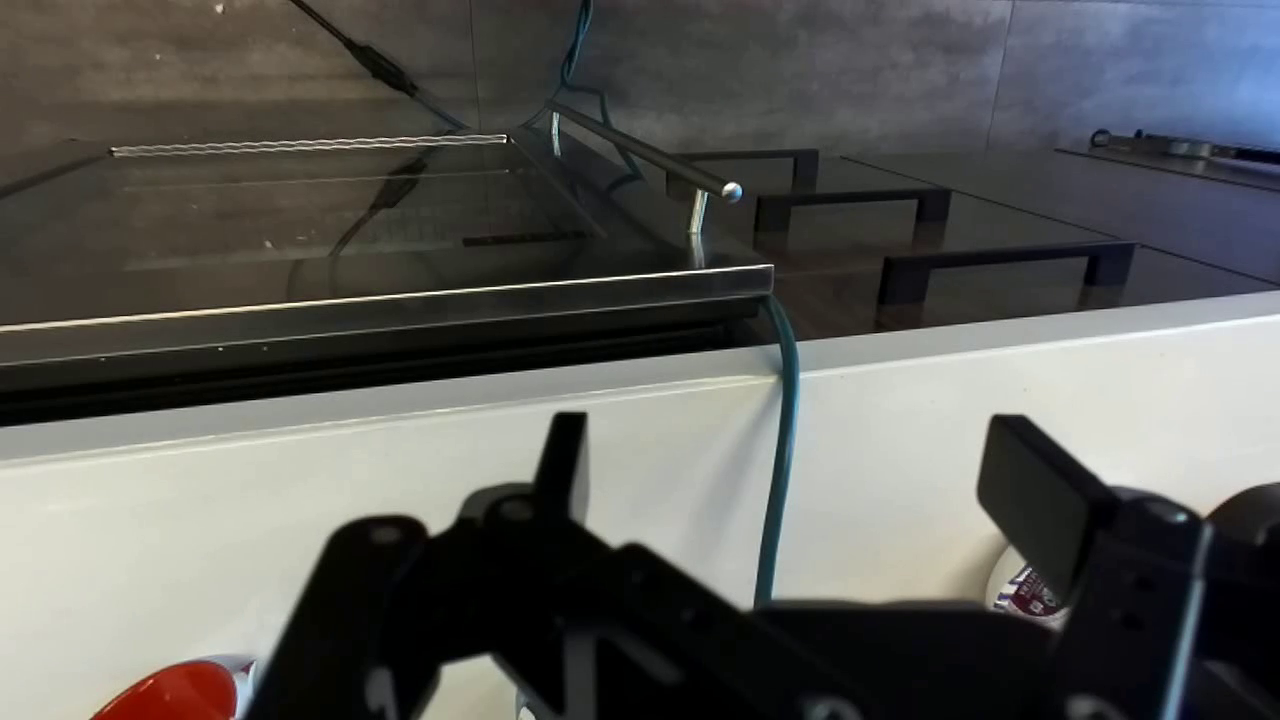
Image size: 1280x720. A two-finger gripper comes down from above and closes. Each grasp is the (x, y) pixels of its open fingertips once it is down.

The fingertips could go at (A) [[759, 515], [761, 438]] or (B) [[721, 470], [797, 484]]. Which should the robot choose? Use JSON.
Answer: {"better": "B", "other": "finger_hits_object"}

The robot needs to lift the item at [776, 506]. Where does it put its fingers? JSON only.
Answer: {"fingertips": [[707, 496], [818, 433]]}

